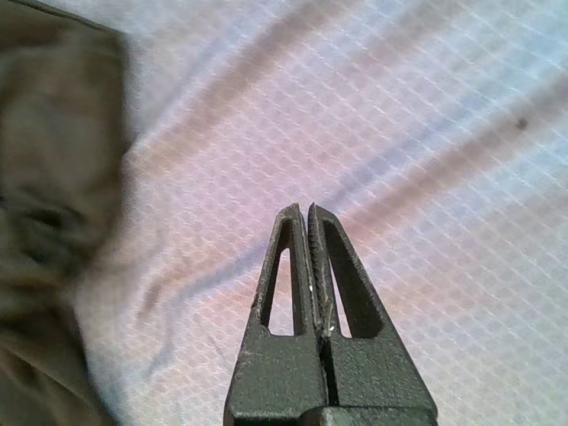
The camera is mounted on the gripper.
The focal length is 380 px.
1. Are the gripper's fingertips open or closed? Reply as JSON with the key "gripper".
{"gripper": "closed"}
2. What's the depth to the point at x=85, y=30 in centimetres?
23.6 cm.
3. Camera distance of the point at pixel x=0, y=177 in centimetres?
26.8 cm.
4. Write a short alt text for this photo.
A black two-fingered gripper points over a pale, textured surface with dark brownish fabric at the left.
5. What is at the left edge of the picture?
It is a piece of dark, brownish, crumpled fabric.
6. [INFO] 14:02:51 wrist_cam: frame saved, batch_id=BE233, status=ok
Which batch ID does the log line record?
BE233
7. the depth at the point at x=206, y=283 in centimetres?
25.6 cm.
